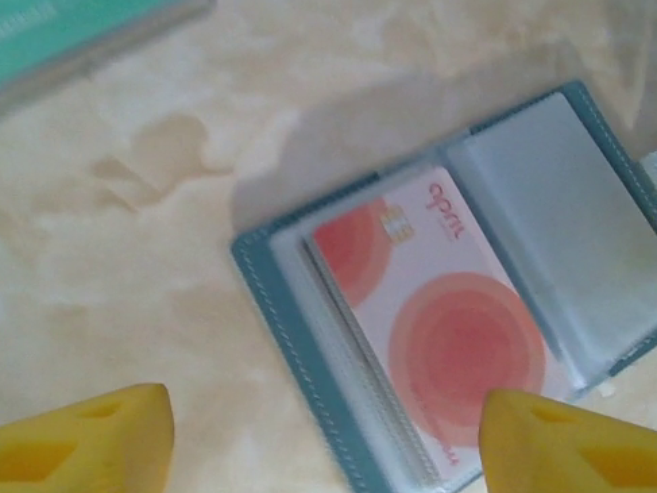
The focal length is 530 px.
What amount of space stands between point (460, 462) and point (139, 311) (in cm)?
10.9

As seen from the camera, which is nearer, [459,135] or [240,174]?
[240,174]

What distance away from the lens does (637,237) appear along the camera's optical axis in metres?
0.20

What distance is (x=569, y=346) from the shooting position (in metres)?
0.19

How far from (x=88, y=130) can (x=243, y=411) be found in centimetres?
10.3

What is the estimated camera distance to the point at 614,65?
230 millimetres

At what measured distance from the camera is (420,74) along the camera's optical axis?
0.673ft

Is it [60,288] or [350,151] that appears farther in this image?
[350,151]

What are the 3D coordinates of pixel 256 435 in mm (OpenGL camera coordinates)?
(-22, -57, -164)

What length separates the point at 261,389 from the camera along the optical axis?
16.7 centimetres

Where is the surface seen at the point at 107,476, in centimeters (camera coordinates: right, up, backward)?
(-2.9, -3.0, -7.0)

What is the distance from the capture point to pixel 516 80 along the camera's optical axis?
0.707 feet

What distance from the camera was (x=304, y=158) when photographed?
0.19 metres

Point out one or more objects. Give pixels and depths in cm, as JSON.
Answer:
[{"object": "slate-blue fabric card holder", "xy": [560, 230], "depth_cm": 19.5}]

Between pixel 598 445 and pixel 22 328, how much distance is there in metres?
0.15

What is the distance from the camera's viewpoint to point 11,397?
0.15 meters

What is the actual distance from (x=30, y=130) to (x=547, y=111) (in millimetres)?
186

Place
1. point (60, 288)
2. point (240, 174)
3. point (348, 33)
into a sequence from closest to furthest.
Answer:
point (60, 288) → point (240, 174) → point (348, 33)
